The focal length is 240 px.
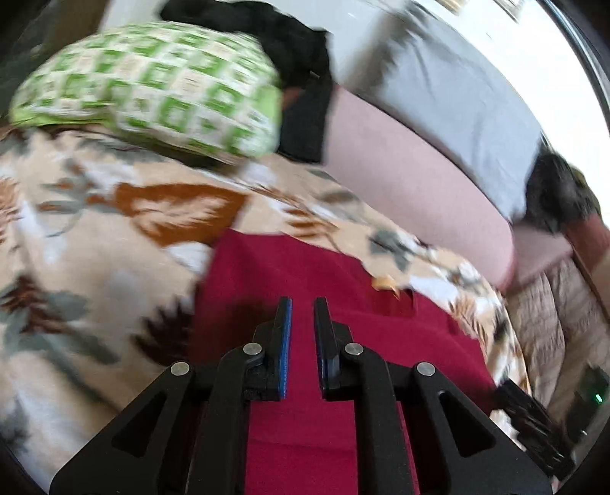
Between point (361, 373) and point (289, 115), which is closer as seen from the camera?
point (361, 373)

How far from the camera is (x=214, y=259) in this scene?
0.200 m

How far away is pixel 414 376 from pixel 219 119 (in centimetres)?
28.8

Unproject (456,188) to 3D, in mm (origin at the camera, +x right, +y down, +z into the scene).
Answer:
(351, -140, 440)

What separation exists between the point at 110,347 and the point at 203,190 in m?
0.197

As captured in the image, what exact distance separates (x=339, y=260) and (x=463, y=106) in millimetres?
525

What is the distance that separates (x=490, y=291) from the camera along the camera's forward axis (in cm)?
46.9

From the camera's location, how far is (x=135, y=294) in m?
0.153

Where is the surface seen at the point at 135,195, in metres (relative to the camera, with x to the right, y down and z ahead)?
(-0.176, -0.057, 0.199)

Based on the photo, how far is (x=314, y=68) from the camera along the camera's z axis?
0.343m

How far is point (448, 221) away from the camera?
0.432 metres

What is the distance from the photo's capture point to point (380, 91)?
1.373ft

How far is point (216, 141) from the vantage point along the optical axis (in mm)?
247

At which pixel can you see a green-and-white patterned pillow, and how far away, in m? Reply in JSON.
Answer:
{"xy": [152, 88], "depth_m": 0.190}

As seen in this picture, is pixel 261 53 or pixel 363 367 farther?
pixel 261 53

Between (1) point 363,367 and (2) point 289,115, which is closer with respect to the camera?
(1) point 363,367

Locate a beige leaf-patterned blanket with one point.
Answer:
(95, 248)

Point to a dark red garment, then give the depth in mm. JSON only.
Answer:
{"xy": [305, 274], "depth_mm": 234}

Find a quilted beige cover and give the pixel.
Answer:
[552, 316]

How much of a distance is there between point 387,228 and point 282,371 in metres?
0.386

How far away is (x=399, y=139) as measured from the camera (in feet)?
1.340
